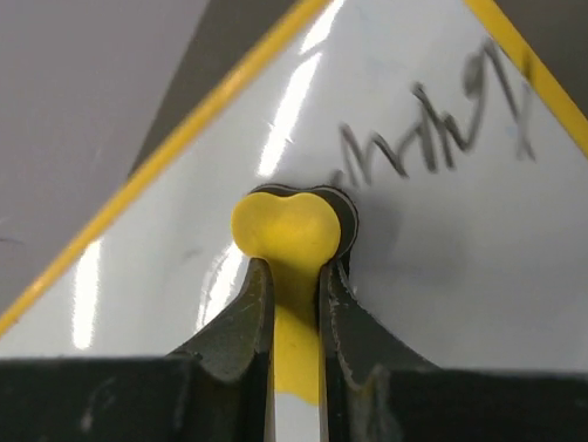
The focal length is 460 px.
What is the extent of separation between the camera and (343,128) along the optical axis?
144 mm

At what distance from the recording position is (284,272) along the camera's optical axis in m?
0.137

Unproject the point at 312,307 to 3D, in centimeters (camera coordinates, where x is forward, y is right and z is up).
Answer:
(13.8, 0.6, -2.6)

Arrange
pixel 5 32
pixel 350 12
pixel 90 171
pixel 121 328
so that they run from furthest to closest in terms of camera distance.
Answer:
pixel 90 171 > pixel 5 32 > pixel 121 328 > pixel 350 12

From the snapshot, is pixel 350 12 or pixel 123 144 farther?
pixel 123 144

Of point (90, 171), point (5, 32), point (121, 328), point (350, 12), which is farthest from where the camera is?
point (90, 171)

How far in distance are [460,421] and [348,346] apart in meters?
0.050

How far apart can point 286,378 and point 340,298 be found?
0.165ft

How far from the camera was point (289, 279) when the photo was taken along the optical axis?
0.137m

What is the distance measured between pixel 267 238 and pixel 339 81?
53 mm

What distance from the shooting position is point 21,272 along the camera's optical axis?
0.577 m

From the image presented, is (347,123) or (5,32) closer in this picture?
(347,123)

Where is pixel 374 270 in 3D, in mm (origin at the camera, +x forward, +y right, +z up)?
(152, 27, -16)

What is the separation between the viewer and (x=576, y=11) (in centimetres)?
23.0

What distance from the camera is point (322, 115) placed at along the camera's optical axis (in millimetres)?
145

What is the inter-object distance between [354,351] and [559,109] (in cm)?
10.1

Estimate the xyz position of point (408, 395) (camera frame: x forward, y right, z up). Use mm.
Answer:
(43, 11, -16)

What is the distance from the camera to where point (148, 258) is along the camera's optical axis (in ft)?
0.608

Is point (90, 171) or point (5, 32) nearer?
point (5, 32)

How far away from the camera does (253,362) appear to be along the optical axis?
0.075 meters

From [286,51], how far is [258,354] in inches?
3.87

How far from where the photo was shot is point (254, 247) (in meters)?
0.138

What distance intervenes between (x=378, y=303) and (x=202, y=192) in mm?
74
